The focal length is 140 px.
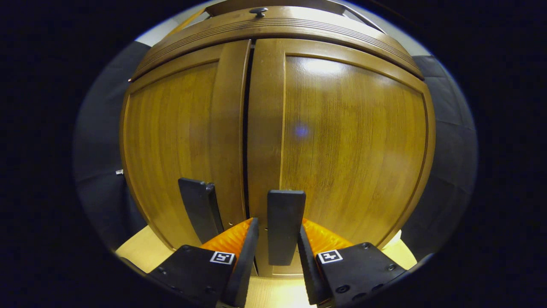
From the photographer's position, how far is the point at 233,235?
0.291 ft

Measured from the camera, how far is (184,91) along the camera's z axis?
4.44 inches

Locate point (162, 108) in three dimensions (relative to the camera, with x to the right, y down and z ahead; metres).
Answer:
(-0.142, -0.069, 0.120)

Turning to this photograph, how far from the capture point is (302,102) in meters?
0.11

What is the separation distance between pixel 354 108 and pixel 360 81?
1.39 inches

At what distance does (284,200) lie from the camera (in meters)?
0.10

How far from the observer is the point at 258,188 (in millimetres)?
113

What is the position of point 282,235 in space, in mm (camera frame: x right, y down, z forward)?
(7, 81, 107)

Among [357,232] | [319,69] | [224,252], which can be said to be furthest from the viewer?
[357,232]

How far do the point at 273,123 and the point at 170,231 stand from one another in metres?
0.30

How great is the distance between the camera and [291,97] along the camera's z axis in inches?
4.29

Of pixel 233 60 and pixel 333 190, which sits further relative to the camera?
pixel 333 190

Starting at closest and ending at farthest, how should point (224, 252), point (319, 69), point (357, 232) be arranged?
point (224, 252) < point (319, 69) < point (357, 232)

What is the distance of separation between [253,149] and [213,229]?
0.10m

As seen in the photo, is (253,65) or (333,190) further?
(333,190)

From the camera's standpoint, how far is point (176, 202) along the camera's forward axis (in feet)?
0.50

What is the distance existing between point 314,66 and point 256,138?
95 millimetres

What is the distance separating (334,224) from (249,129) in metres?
0.16

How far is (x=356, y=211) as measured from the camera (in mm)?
138

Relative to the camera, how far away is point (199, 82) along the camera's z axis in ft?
0.36

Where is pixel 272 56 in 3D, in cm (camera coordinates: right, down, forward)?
(-0.2, -9.5, 8.5)

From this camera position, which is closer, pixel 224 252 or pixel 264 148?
pixel 224 252

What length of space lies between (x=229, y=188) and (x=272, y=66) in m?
0.13
